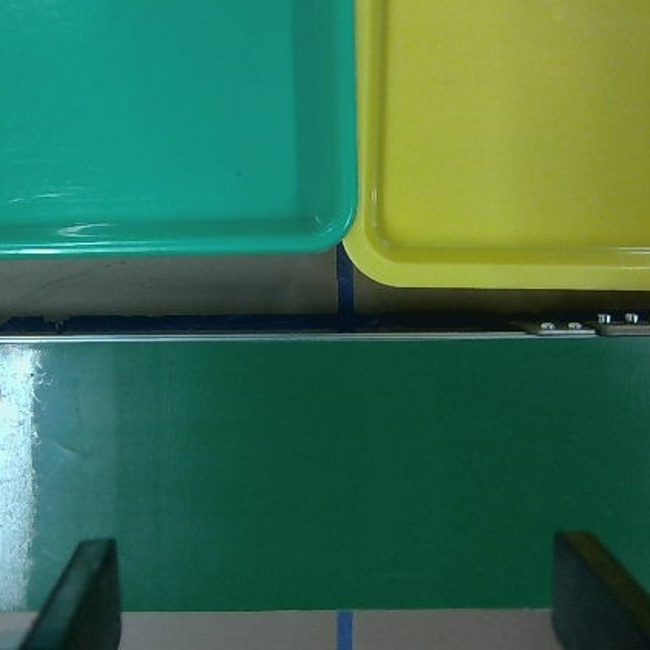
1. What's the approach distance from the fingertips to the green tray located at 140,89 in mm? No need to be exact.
287 millimeters.
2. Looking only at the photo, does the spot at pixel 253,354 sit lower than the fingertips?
No.
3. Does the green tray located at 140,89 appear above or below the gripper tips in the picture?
Above.
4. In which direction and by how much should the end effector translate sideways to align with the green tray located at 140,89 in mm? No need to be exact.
Left 95 millimeters.
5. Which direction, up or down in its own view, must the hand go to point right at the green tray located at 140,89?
Up.
